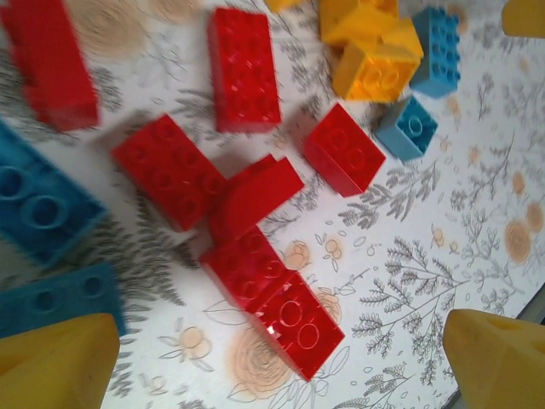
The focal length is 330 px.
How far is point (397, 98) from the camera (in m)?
0.235
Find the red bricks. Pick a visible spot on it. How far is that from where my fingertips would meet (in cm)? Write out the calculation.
Where the fingertips would meet: pixel (281, 326), depth ≈ 9.4 cm
Red bricks: pixel (243, 68), depth ≈ 17.5 cm
Ahead = object depth − fingertip depth = 17.5 − 9.4 = 8.1 cm
Right of the fingertips ≈ -1.8 cm
Down from the fingertips ≈ -10.7 cm
Total distance = √(ahead² + right² + down²) = √(8.1² + (-1.8)² + (-10.7)²) = 13.5 cm
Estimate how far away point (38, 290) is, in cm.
12.4
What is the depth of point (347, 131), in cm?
19.8
